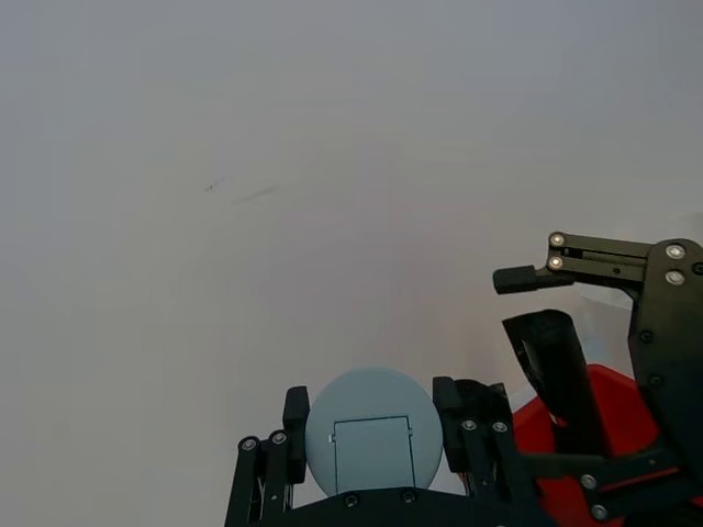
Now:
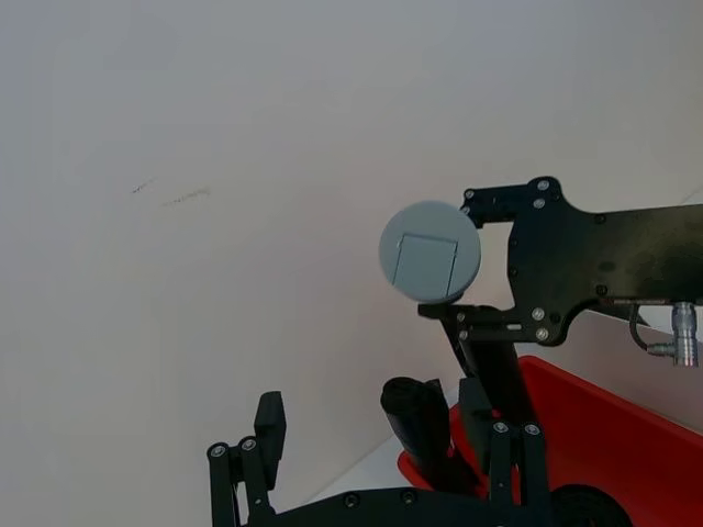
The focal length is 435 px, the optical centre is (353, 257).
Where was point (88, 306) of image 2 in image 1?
[160, 298]
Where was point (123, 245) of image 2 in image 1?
[194, 240]
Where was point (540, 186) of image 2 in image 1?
moved
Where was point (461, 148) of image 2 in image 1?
[524, 150]
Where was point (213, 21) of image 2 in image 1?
[284, 25]
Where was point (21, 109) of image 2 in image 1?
[109, 110]
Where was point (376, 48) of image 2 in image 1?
[440, 49]
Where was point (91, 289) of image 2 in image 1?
[164, 282]
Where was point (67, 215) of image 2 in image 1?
[145, 211]
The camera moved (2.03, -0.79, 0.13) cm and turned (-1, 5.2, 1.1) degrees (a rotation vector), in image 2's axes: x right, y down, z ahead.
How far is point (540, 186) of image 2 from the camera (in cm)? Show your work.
Match in image 1: it moved, so can't triangulate
Depth by eye ≈ 23.2 cm
